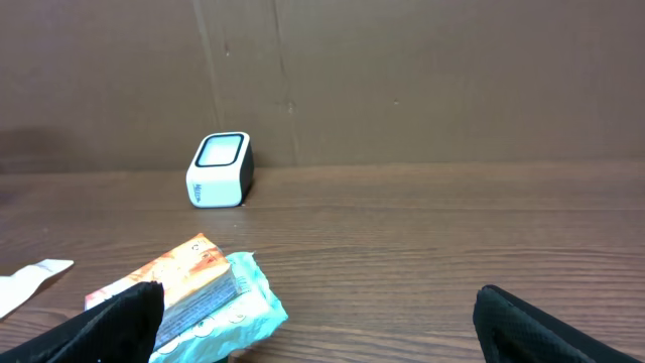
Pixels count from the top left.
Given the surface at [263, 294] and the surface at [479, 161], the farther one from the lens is the surface at [479, 161].
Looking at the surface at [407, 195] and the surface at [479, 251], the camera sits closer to the surface at [479, 251].
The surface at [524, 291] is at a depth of 313 mm.
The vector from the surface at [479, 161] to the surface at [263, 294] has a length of 507 mm.
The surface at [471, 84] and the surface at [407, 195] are 213 mm apart.
